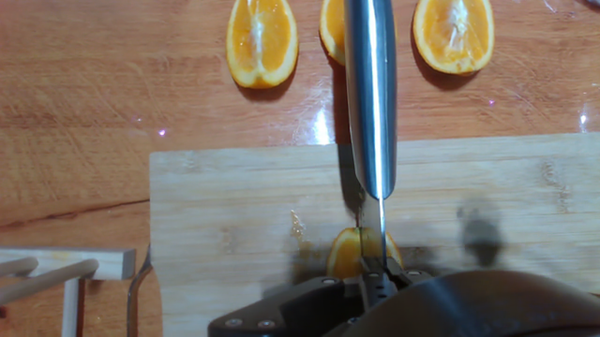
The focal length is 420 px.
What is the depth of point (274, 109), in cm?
31.5
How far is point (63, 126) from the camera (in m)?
0.318
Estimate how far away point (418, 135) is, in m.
0.310
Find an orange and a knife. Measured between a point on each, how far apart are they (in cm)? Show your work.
Orange: pixel (261, 27), depth: about 28.4 cm
Knife: pixel (376, 66), depth: about 20.0 cm
Difference across the image: about 7.9 cm
Depth difference = 28.4 - 20.0 = 8.4 cm
Total distance = sqrt(difference across the image^2 + depth difference^2) = sqrt(7.9^2 + 8.4^2) = 11.5 cm
